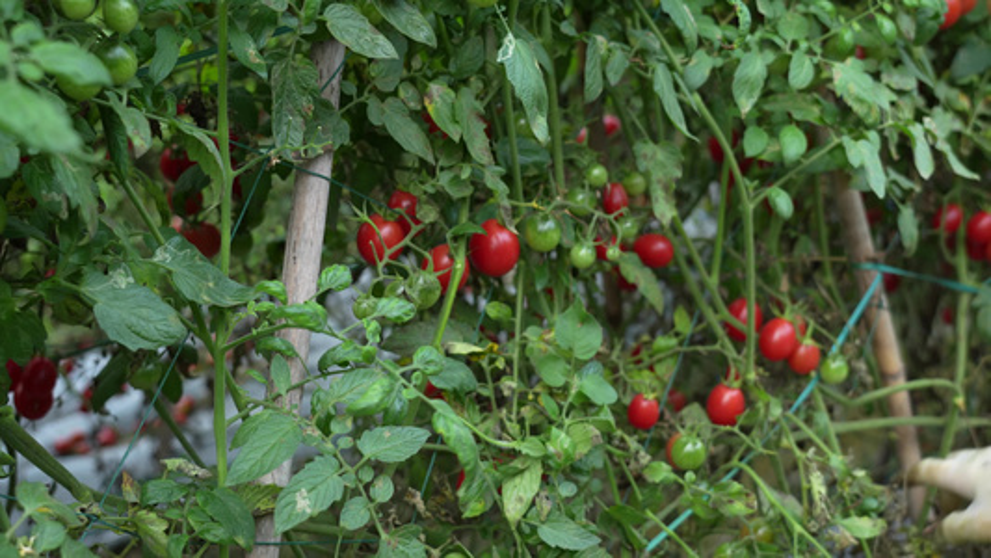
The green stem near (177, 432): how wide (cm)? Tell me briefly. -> Just about 0.6 cm.
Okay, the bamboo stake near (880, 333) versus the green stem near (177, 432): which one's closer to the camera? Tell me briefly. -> That would be the green stem.
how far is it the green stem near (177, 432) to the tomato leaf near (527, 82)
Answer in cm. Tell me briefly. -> Approximately 36.2 cm.
